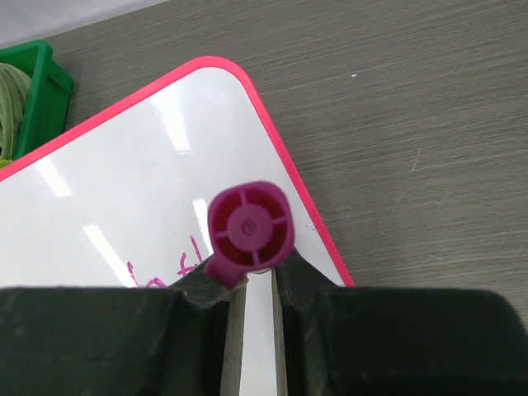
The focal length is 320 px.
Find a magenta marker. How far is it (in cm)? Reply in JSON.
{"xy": [250, 223], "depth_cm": 7.2}
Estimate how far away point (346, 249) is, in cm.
30.2
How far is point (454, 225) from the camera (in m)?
0.286
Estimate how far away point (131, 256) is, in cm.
19.6
